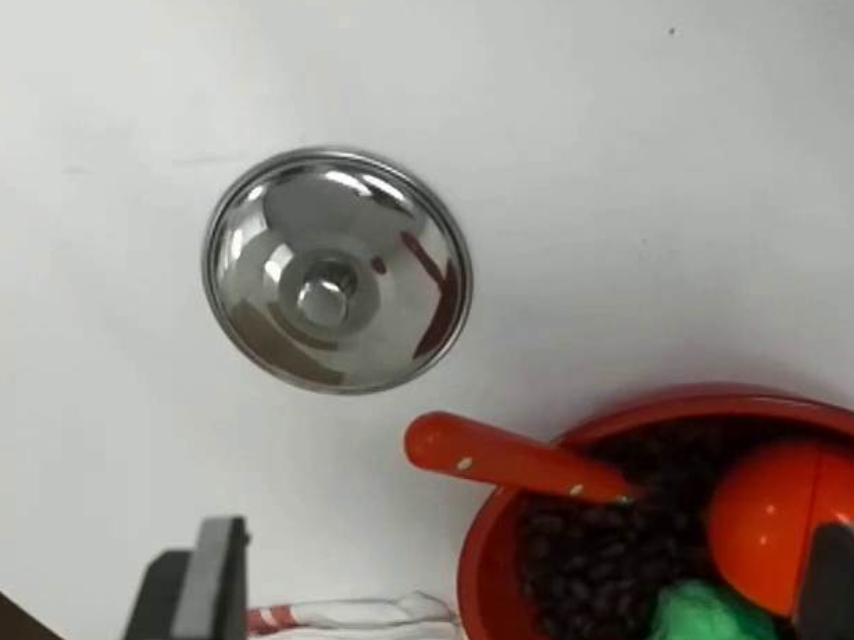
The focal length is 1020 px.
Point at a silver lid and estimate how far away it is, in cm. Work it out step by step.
Position in the image: (336, 256)
Edge pixels: (206, 239), (468, 304)
Size in pixels = sqrt((468 - 206)**2 + (304 - 239)**2) = 270 px
True size ~ 9.1 cm
Depth = focal length * true size / size in pixels = 1020 * 9.1 / 270 = 34.4 cm
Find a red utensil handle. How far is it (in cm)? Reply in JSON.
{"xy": [454, 447], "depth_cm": 25.7}
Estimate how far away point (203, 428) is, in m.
0.397
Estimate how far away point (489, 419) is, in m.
0.366
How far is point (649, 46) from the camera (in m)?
0.283
